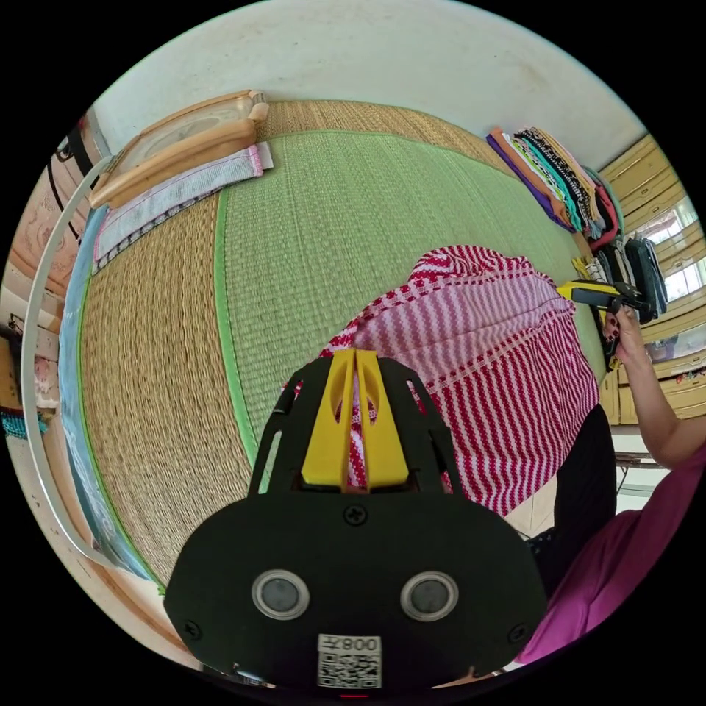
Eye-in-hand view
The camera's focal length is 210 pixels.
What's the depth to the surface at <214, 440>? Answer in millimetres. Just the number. 226
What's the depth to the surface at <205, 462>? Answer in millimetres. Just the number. 217
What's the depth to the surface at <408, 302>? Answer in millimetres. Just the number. 291
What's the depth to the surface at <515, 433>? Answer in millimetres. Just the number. 285
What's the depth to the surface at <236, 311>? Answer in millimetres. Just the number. 255
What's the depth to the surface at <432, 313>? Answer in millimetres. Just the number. 298
